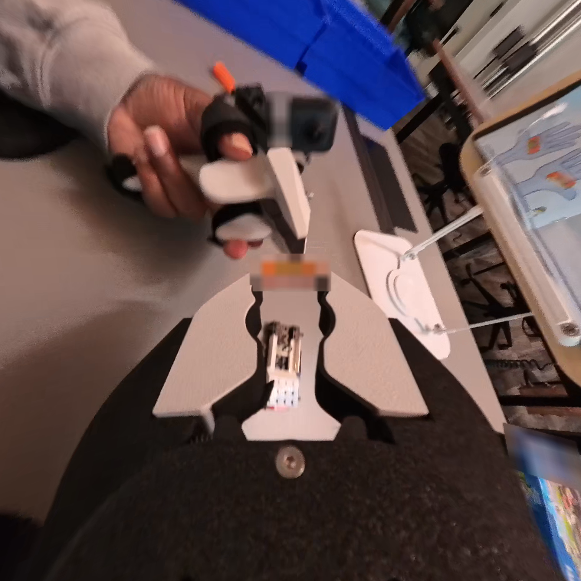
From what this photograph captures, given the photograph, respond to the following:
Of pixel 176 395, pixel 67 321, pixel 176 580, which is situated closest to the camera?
pixel 176 580

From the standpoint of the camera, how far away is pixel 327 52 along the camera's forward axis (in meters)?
0.46

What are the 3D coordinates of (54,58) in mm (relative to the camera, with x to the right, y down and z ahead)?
(-151, -148, 156)

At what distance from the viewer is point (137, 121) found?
0.574ft

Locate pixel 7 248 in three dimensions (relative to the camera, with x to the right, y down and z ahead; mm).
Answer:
(-201, -30, 173)

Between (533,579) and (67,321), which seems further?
(67,321)

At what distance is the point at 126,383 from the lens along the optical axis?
69mm

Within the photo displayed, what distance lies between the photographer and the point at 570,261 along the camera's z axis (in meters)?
0.24

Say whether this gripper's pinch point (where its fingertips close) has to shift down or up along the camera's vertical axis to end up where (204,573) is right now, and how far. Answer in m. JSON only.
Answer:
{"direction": "down", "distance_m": 0.051}

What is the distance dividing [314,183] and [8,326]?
1.243 ft

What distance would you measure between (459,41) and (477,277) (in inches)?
160.92

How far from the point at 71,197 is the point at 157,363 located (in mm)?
219

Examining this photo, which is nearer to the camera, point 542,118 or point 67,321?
point 67,321

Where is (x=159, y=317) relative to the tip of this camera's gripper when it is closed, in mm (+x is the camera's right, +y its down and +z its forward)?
(-112, 31, 64)

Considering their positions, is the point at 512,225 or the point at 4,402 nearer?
the point at 4,402

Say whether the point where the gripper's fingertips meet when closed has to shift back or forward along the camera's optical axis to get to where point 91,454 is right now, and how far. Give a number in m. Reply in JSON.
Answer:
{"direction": "back", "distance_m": 0.090}

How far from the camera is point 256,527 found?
0.135 ft

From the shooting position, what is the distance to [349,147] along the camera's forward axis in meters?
0.50

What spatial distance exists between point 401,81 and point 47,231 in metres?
0.67

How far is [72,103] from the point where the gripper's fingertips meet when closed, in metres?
0.19

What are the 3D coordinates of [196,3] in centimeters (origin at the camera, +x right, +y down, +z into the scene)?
(-14.7, -45.0, 38.2)

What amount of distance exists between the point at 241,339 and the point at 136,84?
0.20m

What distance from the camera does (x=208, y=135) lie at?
0.15 metres

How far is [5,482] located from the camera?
0.451 feet

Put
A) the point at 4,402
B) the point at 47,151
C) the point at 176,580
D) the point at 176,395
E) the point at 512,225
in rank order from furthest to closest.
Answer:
the point at 512,225
the point at 47,151
the point at 4,402
the point at 176,395
the point at 176,580

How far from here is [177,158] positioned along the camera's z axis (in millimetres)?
185

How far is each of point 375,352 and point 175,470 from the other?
6.1 cm
